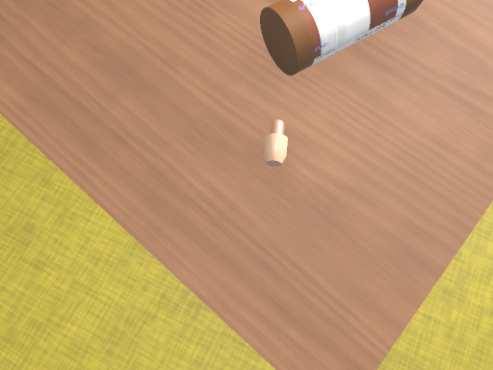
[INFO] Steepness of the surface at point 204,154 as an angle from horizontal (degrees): 0
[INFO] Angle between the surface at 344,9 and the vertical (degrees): 57
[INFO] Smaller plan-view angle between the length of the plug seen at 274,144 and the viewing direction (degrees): 9
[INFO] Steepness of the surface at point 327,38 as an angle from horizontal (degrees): 63
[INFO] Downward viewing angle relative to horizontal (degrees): 70
